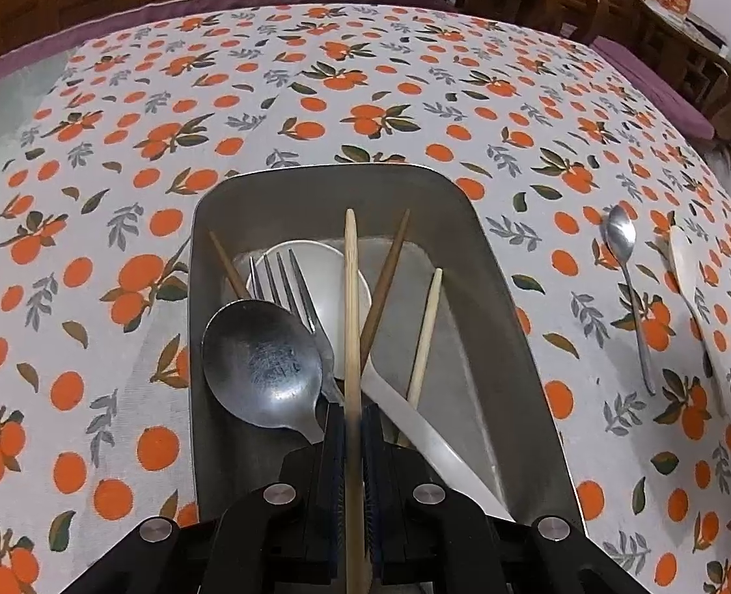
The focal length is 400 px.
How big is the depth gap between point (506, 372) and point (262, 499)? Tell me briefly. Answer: Roughly 0.085 m.
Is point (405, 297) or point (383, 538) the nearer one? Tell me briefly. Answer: Going with point (383, 538).
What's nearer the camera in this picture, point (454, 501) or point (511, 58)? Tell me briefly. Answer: Point (454, 501).
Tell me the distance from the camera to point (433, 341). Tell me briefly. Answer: 0.196 m or so.
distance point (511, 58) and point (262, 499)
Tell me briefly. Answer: About 0.539 m, straight-line.
